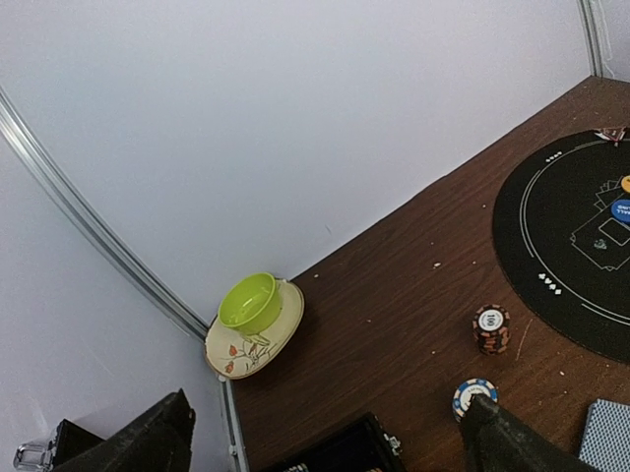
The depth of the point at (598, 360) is 0.245m.
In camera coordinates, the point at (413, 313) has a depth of 0.421m.
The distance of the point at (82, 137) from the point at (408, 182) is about 0.570m.
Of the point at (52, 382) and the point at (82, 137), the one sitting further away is the point at (82, 137).
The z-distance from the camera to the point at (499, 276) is 0.388m.
